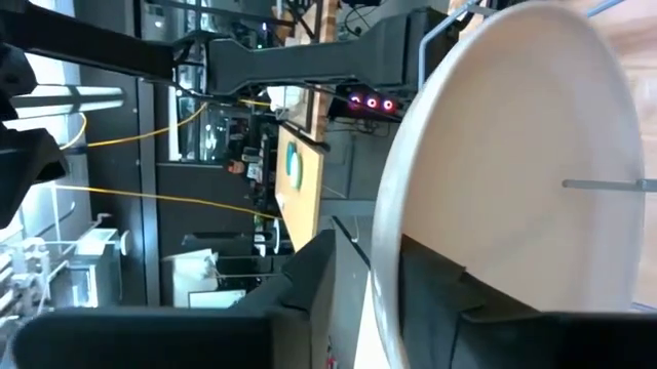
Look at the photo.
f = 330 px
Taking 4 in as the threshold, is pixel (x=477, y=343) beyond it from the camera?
No
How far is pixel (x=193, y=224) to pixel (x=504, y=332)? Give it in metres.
Approximately 4.36 m
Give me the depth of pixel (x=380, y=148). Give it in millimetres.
Approximately 2508 mm
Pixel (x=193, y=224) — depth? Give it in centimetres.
Approximately 404 cm
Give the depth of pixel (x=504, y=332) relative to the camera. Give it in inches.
Approximately 2 in
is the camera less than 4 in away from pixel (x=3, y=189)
No
